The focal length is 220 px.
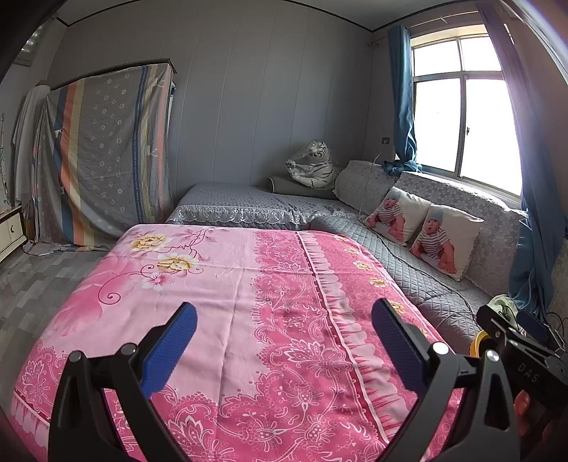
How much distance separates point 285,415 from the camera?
0.183 m

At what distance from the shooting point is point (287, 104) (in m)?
2.045

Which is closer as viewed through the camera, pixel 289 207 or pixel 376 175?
pixel 289 207

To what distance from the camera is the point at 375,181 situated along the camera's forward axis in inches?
71.07

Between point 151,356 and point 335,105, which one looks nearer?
point 151,356

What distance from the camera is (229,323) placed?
0.313m

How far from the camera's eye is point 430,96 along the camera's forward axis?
58.52 inches

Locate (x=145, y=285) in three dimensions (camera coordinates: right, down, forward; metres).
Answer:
(-0.263, 0.083, 0.349)

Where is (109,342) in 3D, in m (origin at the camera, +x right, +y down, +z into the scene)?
(-0.248, 0.143, 0.210)

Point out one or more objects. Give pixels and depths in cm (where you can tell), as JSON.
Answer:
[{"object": "pink flowered cloth", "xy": [248, 302], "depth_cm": 36.9}, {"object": "bin", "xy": [477, 346]}, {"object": "draped cupboard", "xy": [102, 152]}]

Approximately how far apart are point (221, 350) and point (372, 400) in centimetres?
20.8

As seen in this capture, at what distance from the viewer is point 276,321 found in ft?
1.100

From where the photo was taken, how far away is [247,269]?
1.534ft

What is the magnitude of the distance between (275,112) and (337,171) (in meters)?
0.943

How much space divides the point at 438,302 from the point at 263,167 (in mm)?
2083

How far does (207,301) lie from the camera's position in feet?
1.144

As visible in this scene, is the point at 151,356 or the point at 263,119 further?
the point at 263,119

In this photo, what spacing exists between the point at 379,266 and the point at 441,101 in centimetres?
206.5
